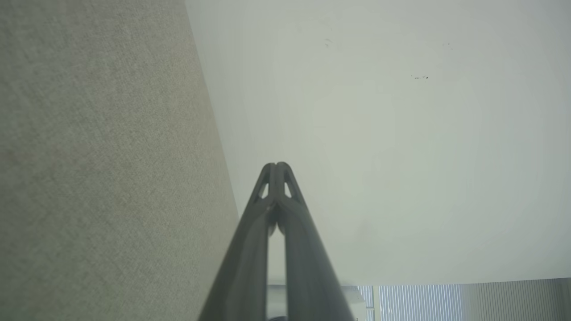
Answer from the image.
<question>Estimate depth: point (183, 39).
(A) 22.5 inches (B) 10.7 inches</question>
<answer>(B)</answer>
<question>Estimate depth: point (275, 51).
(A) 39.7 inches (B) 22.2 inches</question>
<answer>(B)</answer>
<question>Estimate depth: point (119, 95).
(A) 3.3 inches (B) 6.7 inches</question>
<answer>(B)</answer>
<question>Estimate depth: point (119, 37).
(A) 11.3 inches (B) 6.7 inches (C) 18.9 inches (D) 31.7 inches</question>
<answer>(B)</answer>
